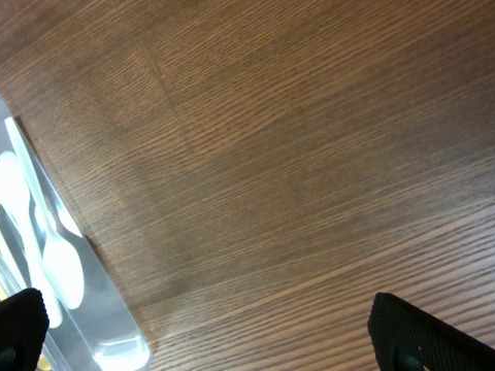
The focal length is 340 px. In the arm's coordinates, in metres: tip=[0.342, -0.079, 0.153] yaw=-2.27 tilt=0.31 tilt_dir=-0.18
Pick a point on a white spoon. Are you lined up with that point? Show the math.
White spoon: pixel (11, 190)
Spot straight below the gripper: (242, 196)
Offset right in the picture ≈ -0.198 m
Offset up in the picture ≈ -0.003 m
Picture right, in the arm's axes = (cos(yaw), sin(yaw)) = (cos(-2.27), sin(-2.27)) = (-0.644, -0.765)
Picture up, in the arm's axes = (-sin(yaw), cos(yaw)) = (0.765, -0.644)
Move = offset right * picture right + offset up * picture up = -0.198 * (-0.644, -0.765) + (-0.003) * (0.765, -0.644) = (0.125, 0.153) m
Goal = tip + move = (0.342, -0.079) + (0.125, 0.153) = (0.467, 0.074) m
Distance to move = sqrt(0.125^2 + 0.153^2) = 0.198 m
Lined up (within 0.02 m)? 0.198 >= 0.02, so no
